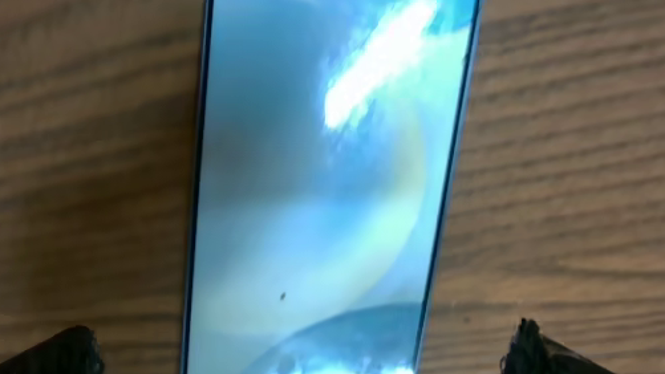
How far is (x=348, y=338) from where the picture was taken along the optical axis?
0.139 meters

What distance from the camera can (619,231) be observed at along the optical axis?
152mm

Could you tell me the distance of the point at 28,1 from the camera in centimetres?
11.4

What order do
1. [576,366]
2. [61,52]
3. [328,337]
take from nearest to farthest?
[576,366] → [61,52] → [328,337]

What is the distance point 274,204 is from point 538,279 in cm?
9.5

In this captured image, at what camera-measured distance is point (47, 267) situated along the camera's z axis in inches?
5.00

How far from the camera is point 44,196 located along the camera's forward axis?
0.123 m

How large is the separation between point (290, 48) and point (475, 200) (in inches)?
2.98

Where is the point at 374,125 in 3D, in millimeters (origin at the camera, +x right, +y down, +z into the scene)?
(12, -18, 128)

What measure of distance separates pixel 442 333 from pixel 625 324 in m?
0.069

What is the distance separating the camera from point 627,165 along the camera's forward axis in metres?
0.148

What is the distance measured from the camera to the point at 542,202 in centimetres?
14.6

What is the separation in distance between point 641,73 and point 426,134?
0.075 metres

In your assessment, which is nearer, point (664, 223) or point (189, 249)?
point (189, 249)

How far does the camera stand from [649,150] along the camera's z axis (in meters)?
0.148

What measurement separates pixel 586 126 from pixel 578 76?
0.054 feet

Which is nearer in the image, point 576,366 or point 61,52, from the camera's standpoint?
point 576,366

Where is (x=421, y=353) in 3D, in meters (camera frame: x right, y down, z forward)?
(0.031, 0.058, 0.149)

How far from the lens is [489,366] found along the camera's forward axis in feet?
0.506

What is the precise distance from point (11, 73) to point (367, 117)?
0.101m

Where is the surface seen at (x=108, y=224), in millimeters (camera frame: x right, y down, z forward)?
(-69, 12, 128)

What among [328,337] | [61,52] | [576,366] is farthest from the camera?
[328,337]
